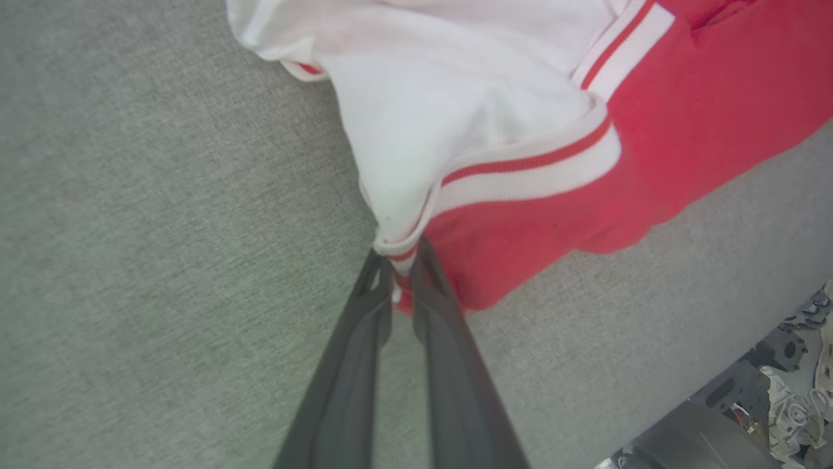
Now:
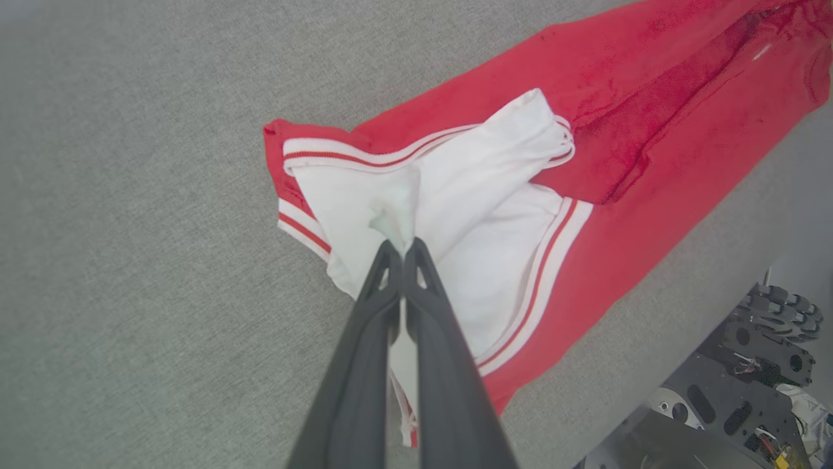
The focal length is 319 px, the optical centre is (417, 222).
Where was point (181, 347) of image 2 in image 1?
[129, 283]
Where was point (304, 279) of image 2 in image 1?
[332, 198]
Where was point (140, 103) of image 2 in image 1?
out of view
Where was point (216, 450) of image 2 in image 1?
[185, 432]
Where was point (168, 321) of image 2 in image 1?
[106, 240]
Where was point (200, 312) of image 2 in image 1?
[159, 232]
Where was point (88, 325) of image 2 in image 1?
out of view
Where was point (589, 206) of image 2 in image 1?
moved
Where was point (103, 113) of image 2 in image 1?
out of view
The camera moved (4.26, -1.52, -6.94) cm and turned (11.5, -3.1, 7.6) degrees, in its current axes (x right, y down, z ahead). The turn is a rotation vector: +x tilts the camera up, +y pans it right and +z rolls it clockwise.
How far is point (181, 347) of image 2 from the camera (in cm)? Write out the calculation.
Same point in image 1: (129, 283)
Lens distortion: too large to triangulate
Depth ≈ 17.5 cm
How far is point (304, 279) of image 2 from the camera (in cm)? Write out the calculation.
Same point in image 1: (332, 198)
Lens distortion: small
With the camera's turn undone = (332, 198) rotated by (-11.5, 3.1, -7.6) degrees = (351, 272)
Parallax in x = 351 − 304 = 47 px
Pixels from centre = 351 − 417 = -66 px
Depth = (focal length × move right − pixels from centre × move ahead) / parallax = (319 × 4.26 − (-66) × (-6.94)) / 47 = (1358.94 − 458.04) / 47 = 900.9 / 47 = 19.2 cm
